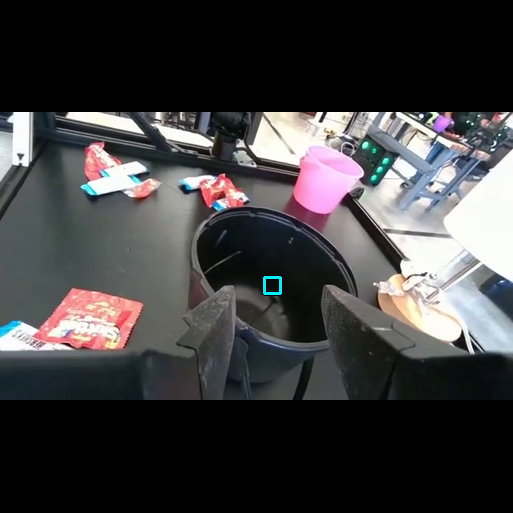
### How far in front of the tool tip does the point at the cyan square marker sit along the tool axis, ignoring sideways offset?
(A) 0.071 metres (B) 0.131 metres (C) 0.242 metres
(C) 0.242 metres

